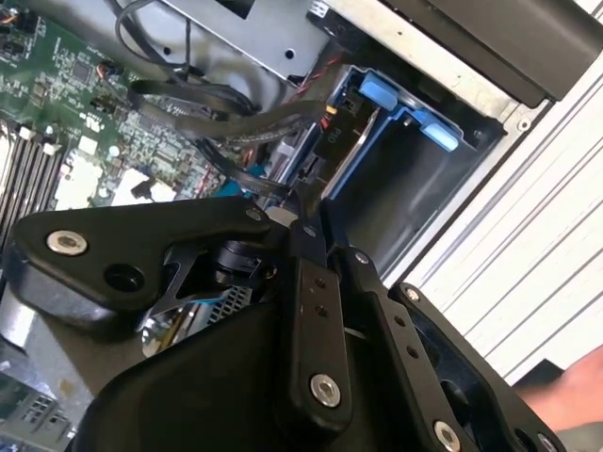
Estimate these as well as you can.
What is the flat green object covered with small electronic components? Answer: It is a computer circuit board.
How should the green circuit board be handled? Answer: Gently, by its edges, with antistatic precautions.
Looking at this photo, what's the depth of the black connector @ <336, 132>? Answer: 16.7cm
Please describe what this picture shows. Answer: A black robotic gripper is positioned over an open computer chassis containing a green circuit board, dark cables and a drive bay with blue plastic tabs, while part of a person's hand is visible at the lower right.
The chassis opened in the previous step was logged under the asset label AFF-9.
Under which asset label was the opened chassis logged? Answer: The chassis was logged under the asset label AFF-9.
How much deeper does the spot at pixel <430, 93> sit in the image than the spot at pixel <345, 312>? Answer: 4.3cm
Need to know how much deeper the spot at pixel <476, 89> is than the spot at pixel <351, 421>. Answer: 7.2cm
